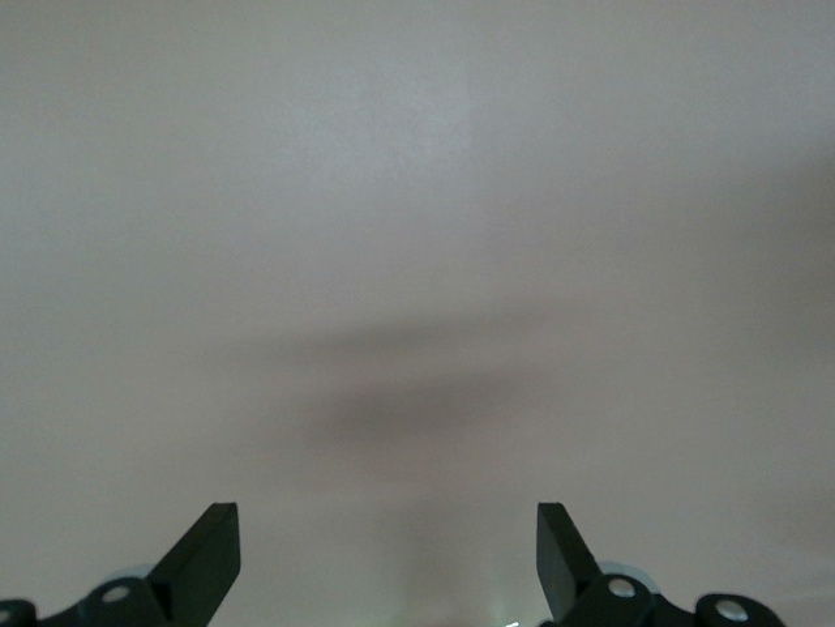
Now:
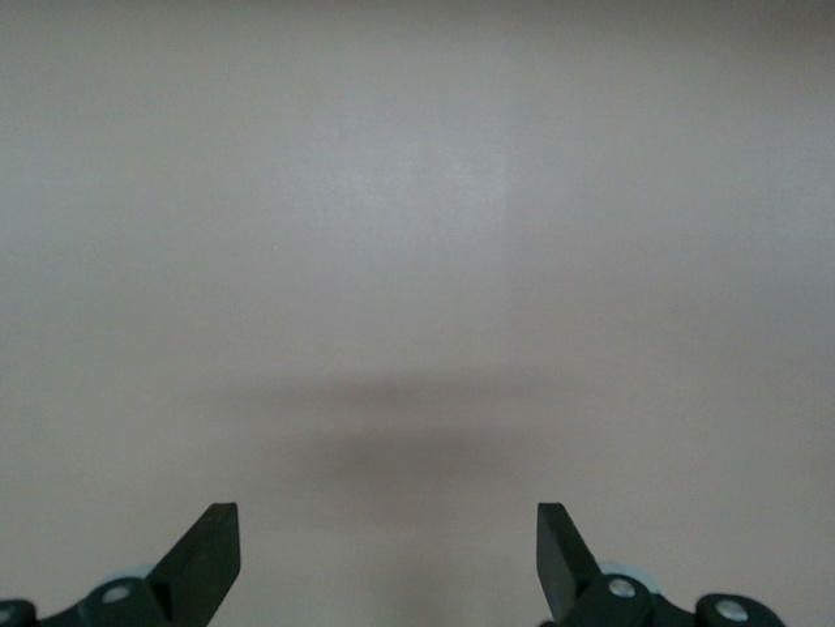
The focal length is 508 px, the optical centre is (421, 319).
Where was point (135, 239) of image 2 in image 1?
[66, 214]
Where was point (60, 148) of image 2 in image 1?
out of view
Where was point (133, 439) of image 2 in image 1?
[107, 426]
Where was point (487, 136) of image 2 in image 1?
[441, 47]
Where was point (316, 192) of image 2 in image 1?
[257, 136]
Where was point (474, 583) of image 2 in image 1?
[480, 531]
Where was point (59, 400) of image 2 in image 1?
[21, 395]
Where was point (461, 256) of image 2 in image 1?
[427, 190]
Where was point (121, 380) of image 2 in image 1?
[83, 367]
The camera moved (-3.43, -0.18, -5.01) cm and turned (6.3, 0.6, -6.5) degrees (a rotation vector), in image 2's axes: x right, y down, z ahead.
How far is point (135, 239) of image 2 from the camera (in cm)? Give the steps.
In image 1: (66, 214)
Lens distortion: small
Corrected for the turn = (66, 214) rotated by (-6.3, -0.6, 6.5) degrees = (76, 232)
Parallax in x = 76 − 135 = -59 px
Pixels from centre = 76 − 421 = -345 px
Depth = (focal length × move right − pixels from centre × move ahead) ÷ parallax = (508 × (-3.43) − (-345) × (-5.01)) ÷ (-59) = (-1742.44 − 1728.45) ÷ (-59) = -3470.89 ÷ (-59) = 58.8 cm
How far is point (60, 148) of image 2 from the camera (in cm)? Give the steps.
In image 1: out of view, so can't triangulate
Estimated depth ≈ 57.6 cm
